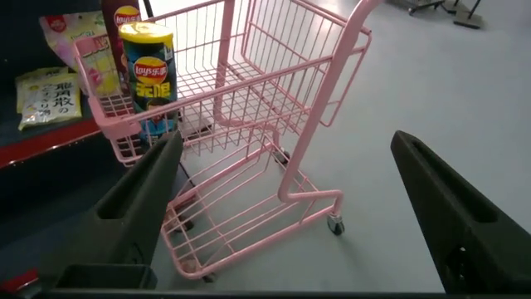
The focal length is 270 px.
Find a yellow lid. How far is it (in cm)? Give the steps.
Location: (141, 32)
Edges: (118, 31), (171, 33)
Span in the image = sqrt((171 - 118)**2 + (33 - 31)**2) = 53 px
Real span ~ 6.4 cm
Distance from the camera = focal length * real span / span in the image = 270 * 6.4 / 53 = 32.6 cm
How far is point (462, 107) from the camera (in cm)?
167.4
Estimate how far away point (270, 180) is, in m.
1.156
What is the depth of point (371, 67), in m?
1.865
